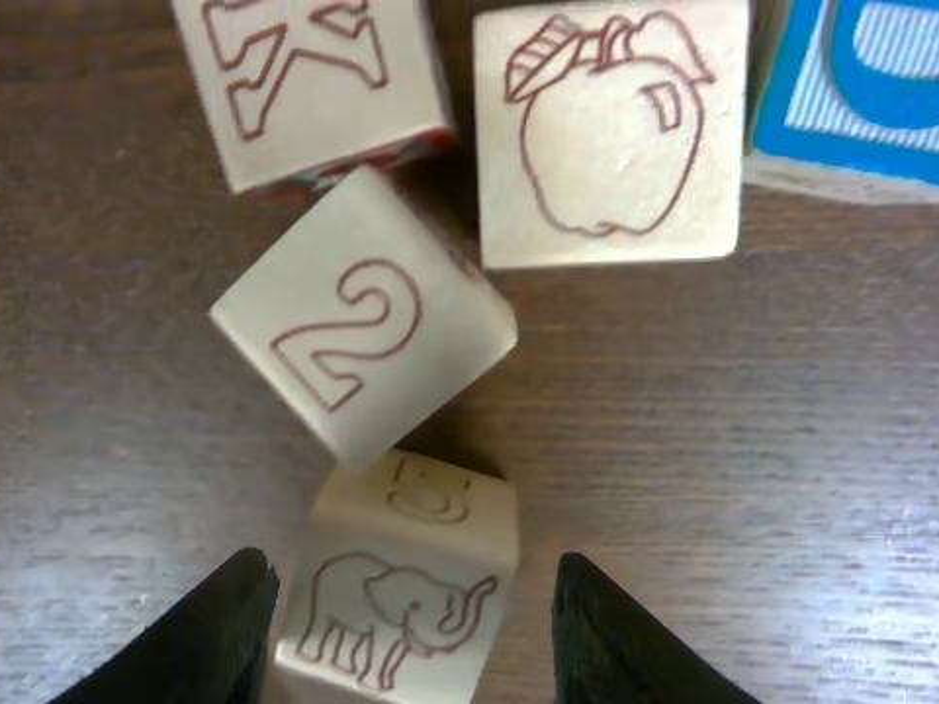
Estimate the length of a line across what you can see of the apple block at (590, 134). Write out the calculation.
True size ≈ 3.1 cm
Opposite edges: (476, 134), (742, 134)
Apparent size = 742 − 476 = 266 px
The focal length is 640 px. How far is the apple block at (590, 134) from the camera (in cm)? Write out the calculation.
Depth = focal length × true size / apparent size = 640 × 3.1 / 266 = 7.5 cm
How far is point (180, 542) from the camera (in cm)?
13.1
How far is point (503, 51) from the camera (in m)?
0.075
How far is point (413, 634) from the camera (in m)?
0.093
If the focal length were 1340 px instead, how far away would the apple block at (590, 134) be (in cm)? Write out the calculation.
Depth = focal length × true size / apparent size = 1340 × 3.1 / 266 = 15.6 cm
